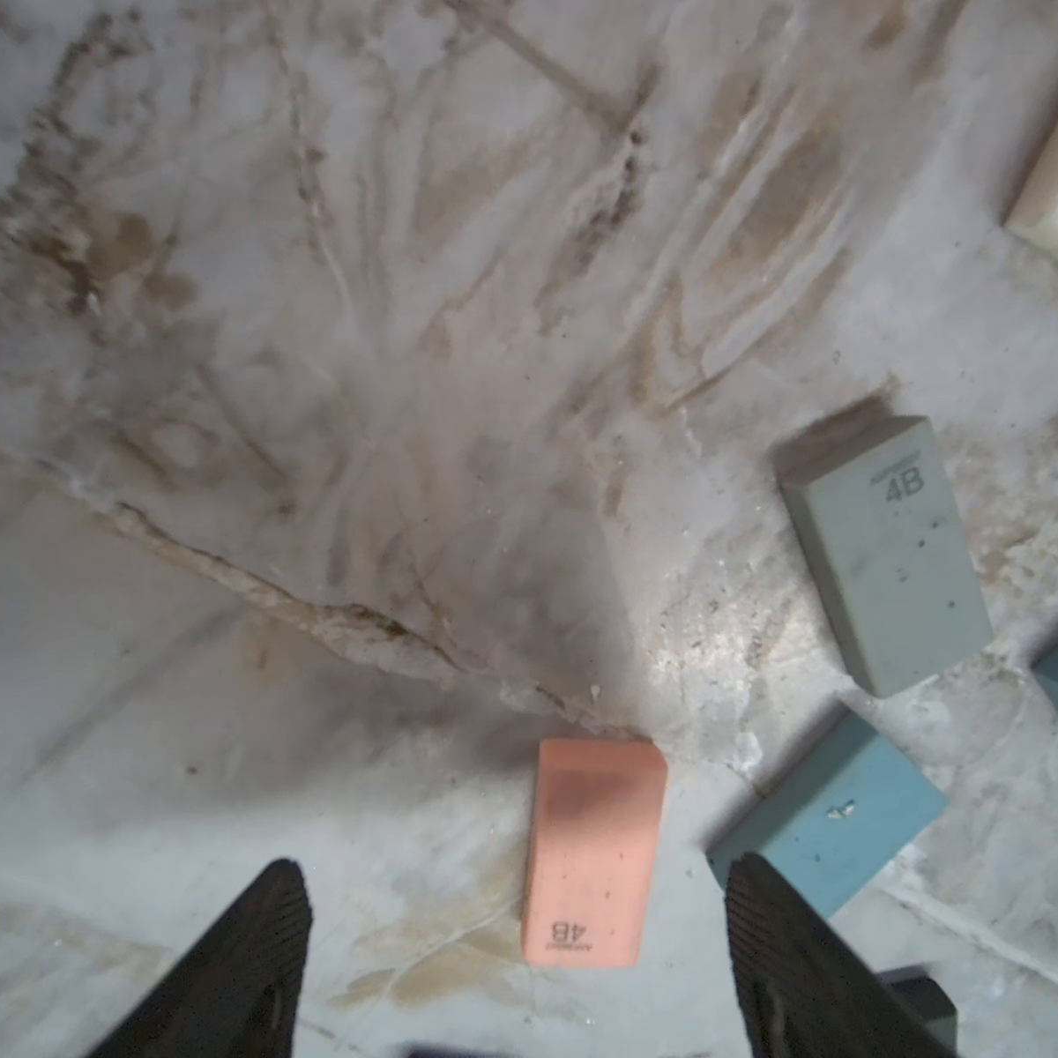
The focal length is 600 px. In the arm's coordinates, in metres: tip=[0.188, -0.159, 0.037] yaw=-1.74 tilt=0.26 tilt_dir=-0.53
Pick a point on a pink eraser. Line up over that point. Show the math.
Pink eraser: pixel (594, 853)
Where the gripper would land: (506, 773)
Gap right in the picture ~ 0.017 m
Gap up in the picture ~ -0.011 m
Picture right, in the arm's axes = (cos(yaw), sin(yaw)) = (cos(-1.74), sin(-1.74)) = (-0.168, -0.986)
Picture up, in the arm's axes = (-sin(yaw), cos(yaw)) = (0.986, -0.168)
Move = gap right * picture right + gap up * picture up = 0.017 * (-0.168, -0.986) + (-0.011) * (0.986, -0.168) = (-0.014, -0.015) m
New position = tip + move = (0.188, -0.159) + (-0.014, -0.015) = (0.174, -0.174) m
Distance to move = sqrt((-0.014)**2 + (-0.015)**2) = 0.021 m
Lined up before the move (within 0.02 m)? 0.021 >= 0.02, so no
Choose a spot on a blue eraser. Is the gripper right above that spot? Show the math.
Blue eraser: pixel (826, 824)
Where the gripper would land: (506, 773)
Gap right in the picture ~ 0.064 m
Gap up in the picture ~ -0.008 m
Picture right, in the arm's axes = (cos(yaw), sin(yaw)) = (cos(-1.74), sin(-1.74)) = (-0.168, -0.986)
Picture up, in the arm's axes = (-sin(yaw), cos(yaw)) = (0.986, -0.168)
Move = gap right * picture right + gap up * picture up = 0.064 * (-0.168, -0.986) + (-0.008) * (0.986, -0.168) = (-0.019, -0.062) m
New position = tip + move = (0.188, -0.159) + (-0.019, -0.062) = (0.169, -0.221) m
Distance to move = sqrt((-0.019)**2 + (-0.062)**2) = 0.065 m
Lined up (within 0.02 m)? 0.065 >= 0.02, so no
